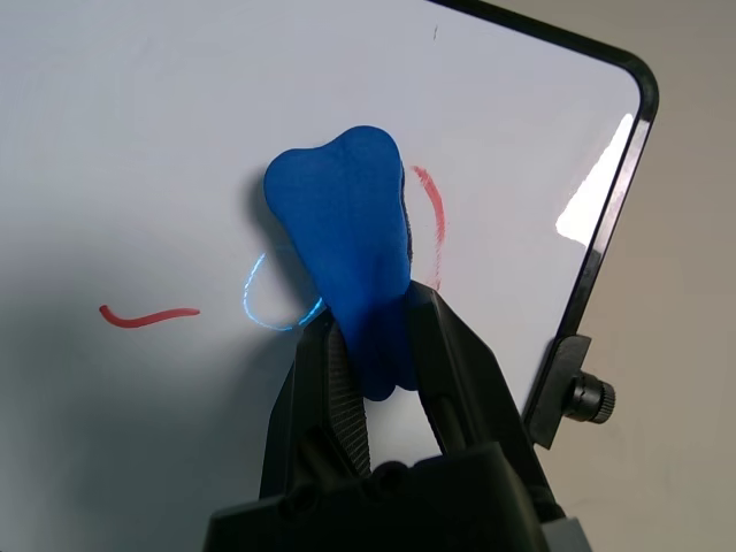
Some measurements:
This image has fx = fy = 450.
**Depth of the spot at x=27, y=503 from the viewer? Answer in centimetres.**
About 15.9 cm.

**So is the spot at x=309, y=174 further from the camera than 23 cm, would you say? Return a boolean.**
False

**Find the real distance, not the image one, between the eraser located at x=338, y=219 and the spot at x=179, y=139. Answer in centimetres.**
About 7.0 cm.

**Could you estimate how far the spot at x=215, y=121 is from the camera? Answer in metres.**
About 0.158 m.

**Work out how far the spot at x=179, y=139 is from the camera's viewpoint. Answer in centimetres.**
About 15.8 cm.

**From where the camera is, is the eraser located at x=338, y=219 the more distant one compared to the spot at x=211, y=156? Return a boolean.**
False

